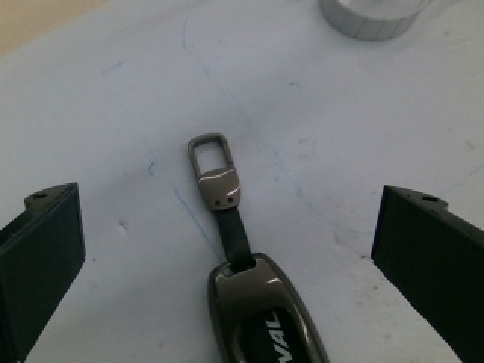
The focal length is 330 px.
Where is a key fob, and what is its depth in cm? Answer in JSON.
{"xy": [262, 324], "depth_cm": 13.5}
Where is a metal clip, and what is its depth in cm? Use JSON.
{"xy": [218, 182], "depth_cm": 16.2}
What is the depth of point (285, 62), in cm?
18.9
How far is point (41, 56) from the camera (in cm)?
20.1
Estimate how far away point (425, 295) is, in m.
0.079
